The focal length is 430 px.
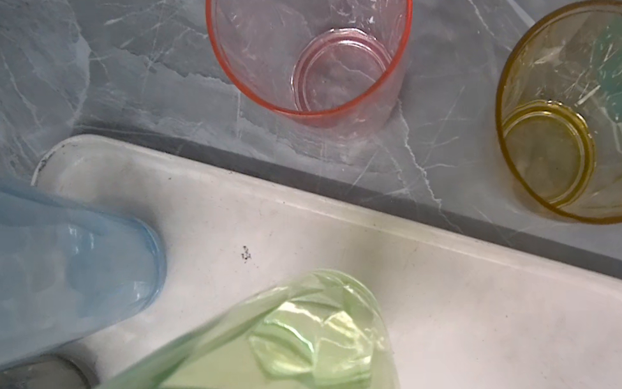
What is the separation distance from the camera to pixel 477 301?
237mm

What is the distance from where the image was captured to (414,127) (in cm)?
26.2

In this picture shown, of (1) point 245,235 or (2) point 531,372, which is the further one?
(1) point 245,235

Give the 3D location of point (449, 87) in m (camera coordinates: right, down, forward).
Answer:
(0.086, -0.061, 0.260)

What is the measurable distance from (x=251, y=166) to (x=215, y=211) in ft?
0.109

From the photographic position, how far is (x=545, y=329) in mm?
225

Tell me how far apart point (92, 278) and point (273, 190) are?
99mm

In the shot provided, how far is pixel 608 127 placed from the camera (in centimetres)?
21.3

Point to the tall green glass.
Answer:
(300,346)

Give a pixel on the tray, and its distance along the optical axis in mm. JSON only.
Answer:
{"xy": [533, 346], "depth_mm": 225}

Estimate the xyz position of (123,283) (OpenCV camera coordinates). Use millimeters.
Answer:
(-94, 46, 249)

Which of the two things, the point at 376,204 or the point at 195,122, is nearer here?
the point at 376,204

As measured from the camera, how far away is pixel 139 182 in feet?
0.972

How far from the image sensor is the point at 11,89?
12.84 inches

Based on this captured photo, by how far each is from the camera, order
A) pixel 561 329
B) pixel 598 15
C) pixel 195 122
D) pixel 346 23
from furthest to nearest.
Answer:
pixel 195 122
pixel 346 23
pixel 561 329
pixel 598 15

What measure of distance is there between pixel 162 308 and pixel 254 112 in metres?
0.126

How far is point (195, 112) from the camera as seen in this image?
11.67 inches

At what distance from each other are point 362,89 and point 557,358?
192 millimetres

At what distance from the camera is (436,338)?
0.788 ft
